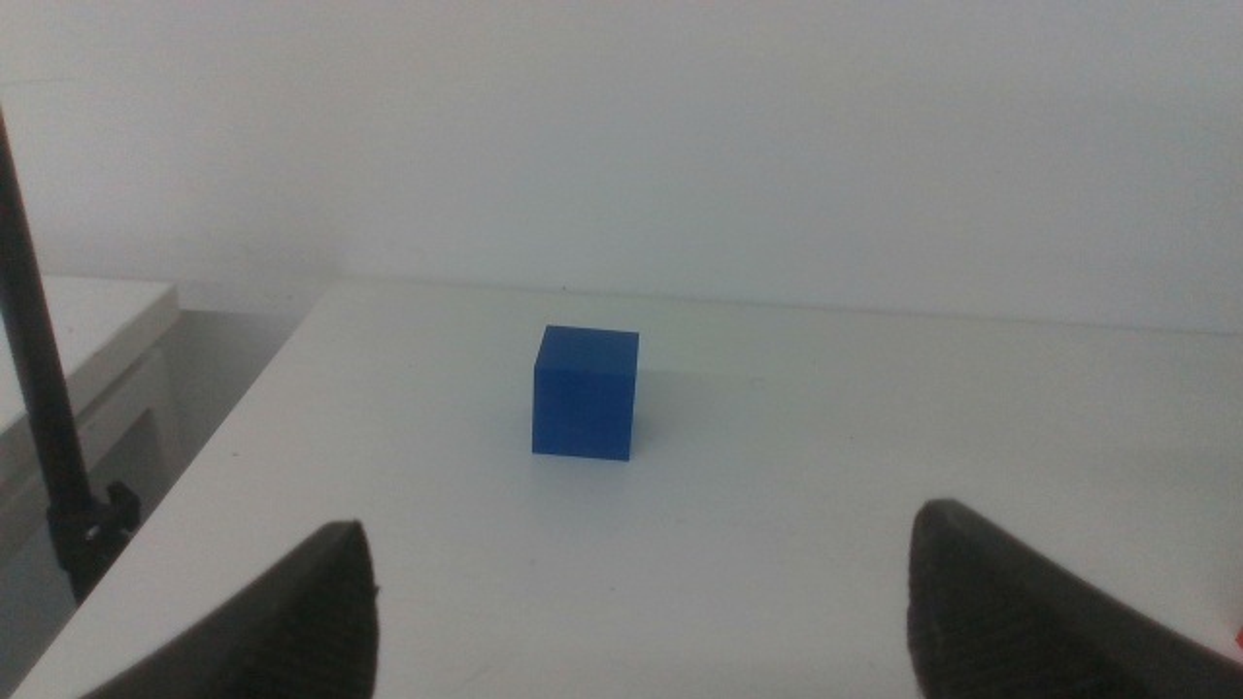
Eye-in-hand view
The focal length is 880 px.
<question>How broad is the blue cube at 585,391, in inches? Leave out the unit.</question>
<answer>2.0</answer>
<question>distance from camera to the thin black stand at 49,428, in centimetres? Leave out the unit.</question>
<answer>43.7</answer>
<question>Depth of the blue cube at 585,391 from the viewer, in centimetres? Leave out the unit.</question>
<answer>44.1</answer>
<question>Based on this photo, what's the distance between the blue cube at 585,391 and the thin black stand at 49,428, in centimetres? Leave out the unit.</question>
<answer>26.5</answer>
